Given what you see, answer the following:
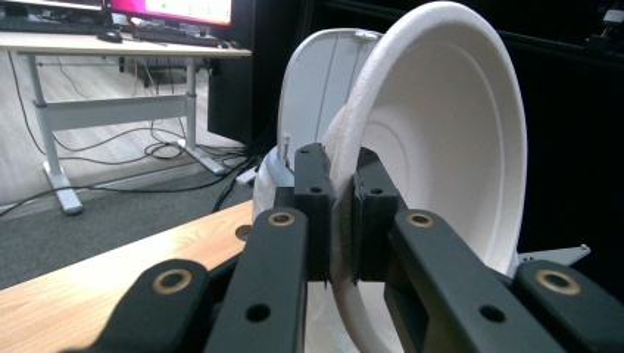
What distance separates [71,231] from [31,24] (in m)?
0.828

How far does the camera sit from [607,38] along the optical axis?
33.93 inches

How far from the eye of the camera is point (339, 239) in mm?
94

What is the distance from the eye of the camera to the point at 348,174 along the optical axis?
94 mm

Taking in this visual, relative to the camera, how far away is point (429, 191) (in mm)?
200

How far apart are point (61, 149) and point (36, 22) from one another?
86.2cm

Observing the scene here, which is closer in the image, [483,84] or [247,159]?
[483,84]

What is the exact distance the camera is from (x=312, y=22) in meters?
1.456

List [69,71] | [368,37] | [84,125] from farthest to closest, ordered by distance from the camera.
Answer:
1. [69,71]
2. [84,125]
3. [368,37]

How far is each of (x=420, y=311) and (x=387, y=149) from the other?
4.75 inches

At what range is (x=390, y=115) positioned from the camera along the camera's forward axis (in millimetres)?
176

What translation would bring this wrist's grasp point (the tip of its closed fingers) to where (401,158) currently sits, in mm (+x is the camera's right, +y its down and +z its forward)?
(43, -13, 77)

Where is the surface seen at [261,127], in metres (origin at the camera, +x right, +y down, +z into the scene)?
(-0.311, -0.304, 1.961)

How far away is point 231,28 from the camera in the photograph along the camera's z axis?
171.6cm

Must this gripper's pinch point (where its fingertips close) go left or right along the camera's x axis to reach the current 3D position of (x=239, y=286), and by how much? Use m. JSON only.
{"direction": "left", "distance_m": 0.023}

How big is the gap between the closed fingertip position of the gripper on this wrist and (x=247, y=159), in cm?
206.6

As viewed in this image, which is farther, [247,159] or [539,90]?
[247,159]

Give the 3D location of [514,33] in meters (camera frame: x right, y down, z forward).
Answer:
(0.620, -0.441, 0.971)

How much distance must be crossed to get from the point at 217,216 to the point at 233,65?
1412mm

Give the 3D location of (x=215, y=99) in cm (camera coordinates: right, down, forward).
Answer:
(-61.6, -49.6, 203.9)

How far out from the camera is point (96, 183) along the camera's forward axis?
1.647 meters

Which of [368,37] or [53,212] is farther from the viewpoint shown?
[53,212]

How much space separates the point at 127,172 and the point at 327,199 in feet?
6.540

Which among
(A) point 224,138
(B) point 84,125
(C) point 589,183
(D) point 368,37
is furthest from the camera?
(A) point 224,138

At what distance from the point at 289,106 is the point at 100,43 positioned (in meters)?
1.343

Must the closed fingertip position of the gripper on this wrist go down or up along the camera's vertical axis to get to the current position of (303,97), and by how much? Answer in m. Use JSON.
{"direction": "up", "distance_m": 0.073}

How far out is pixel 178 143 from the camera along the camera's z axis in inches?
84.96
